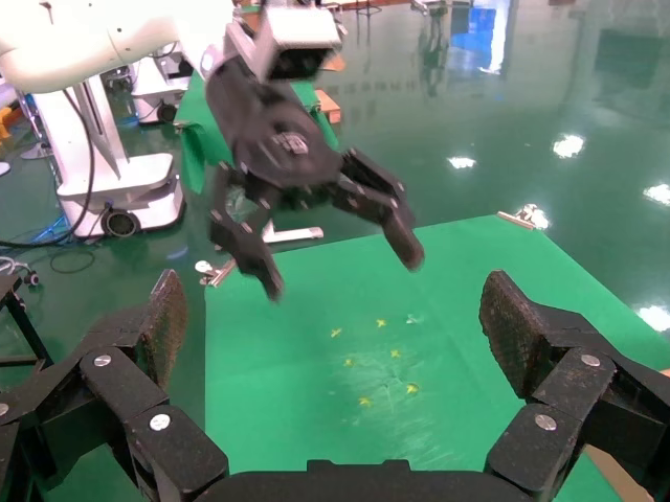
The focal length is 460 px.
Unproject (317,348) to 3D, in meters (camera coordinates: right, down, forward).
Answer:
(-0.025, 0.136, 0.635)

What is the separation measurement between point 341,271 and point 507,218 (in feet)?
1.187

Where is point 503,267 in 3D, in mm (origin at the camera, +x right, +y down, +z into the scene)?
(278, 27, 780)

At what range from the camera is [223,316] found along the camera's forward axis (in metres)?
0.700

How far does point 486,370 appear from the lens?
0.593m

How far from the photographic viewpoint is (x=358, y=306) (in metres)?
0.707

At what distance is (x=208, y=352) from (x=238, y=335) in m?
0.050

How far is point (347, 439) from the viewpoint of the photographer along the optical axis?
20.20 inches

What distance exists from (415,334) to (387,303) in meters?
0.076

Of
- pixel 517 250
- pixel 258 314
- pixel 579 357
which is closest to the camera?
pixel 579 357

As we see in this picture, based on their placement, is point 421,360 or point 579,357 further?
point 421,360

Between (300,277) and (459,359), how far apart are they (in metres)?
0.292

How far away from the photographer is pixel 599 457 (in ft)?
1.579

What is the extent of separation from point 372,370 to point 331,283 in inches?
7.76

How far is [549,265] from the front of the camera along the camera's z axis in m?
0.779

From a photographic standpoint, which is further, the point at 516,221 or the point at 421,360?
the point at 516,221

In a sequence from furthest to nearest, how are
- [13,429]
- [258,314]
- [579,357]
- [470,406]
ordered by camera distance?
[258,314] > [470,406] > [579,357] > [13,429]

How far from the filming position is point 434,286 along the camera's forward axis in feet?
2.446

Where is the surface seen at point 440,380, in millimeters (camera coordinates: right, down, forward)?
(131, 162, 582)

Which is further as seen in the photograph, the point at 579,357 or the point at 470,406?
the point at 470,406

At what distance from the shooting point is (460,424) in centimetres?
52.6

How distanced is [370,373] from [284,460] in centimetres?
15.9

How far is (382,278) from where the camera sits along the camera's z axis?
76.4 cm
